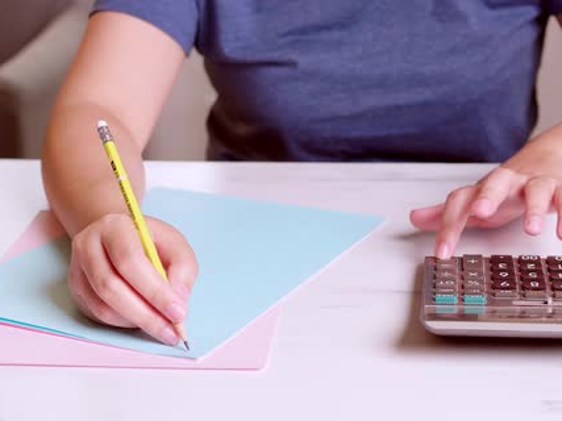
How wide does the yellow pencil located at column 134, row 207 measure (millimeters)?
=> About 6 mm.
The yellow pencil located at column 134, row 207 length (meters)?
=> About 0.169 m.
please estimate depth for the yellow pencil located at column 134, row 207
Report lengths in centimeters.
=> About 101.3 cm.
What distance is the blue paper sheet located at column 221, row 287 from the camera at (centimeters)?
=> About 105.6 cm.
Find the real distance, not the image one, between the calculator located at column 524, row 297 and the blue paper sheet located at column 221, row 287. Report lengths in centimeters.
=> About 21.4 cm.
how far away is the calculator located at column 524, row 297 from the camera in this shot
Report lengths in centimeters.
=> About 99.2 cm.
